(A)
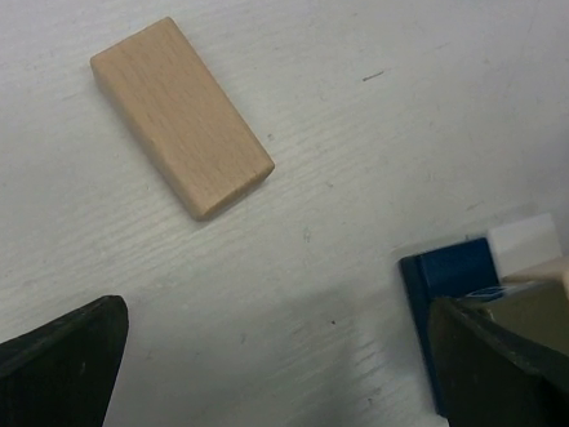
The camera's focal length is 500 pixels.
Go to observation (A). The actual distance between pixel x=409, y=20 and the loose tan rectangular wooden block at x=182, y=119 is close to 0.112 m.
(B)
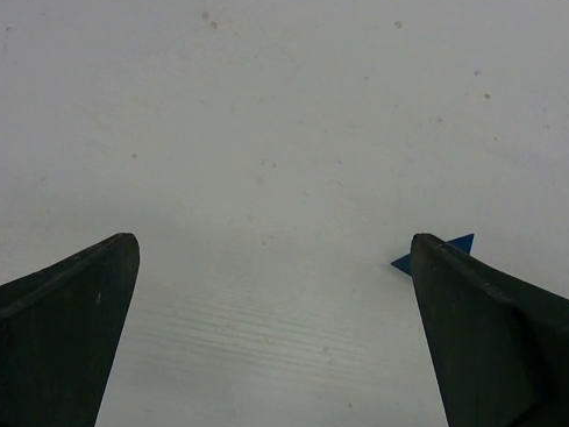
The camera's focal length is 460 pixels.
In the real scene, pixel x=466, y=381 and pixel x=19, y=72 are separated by 0.315 m, point to point.
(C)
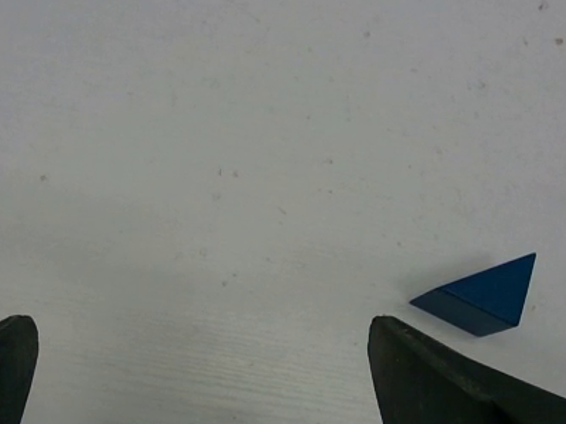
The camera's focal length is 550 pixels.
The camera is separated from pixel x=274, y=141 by 0.300 m.
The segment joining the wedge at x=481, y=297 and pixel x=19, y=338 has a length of 0.204 m.
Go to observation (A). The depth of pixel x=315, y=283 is 0.182 m.
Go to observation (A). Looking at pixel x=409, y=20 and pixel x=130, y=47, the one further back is pixel x=409, y=20.
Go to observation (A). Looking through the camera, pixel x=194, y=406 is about 0.163 m away.
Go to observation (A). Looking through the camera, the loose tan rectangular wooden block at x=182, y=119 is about 0.159 m away.
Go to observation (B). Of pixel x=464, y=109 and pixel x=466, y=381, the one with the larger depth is pixel x=464, y=109.
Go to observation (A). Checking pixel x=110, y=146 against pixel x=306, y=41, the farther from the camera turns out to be pixel x=306, y=41.
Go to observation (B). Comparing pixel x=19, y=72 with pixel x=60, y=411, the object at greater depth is pixel x=19, y=72.
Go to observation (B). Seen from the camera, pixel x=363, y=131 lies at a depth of 0.362 m.
